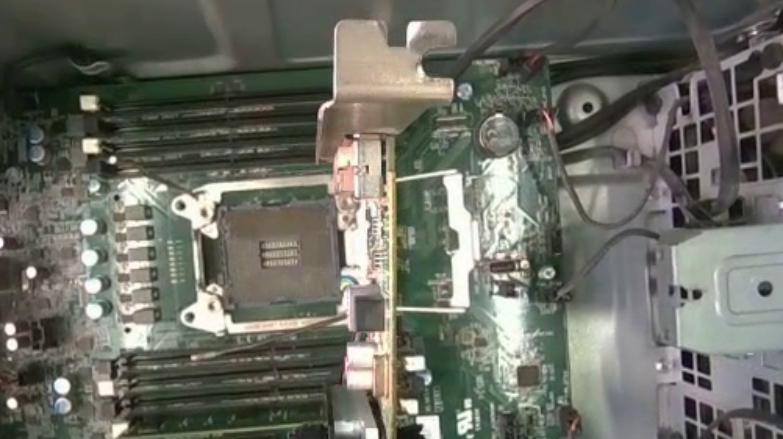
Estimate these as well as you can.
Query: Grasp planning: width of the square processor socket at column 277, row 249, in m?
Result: 0.059 metres.
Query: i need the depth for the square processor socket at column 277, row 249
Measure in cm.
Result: 30.7 centimetres.
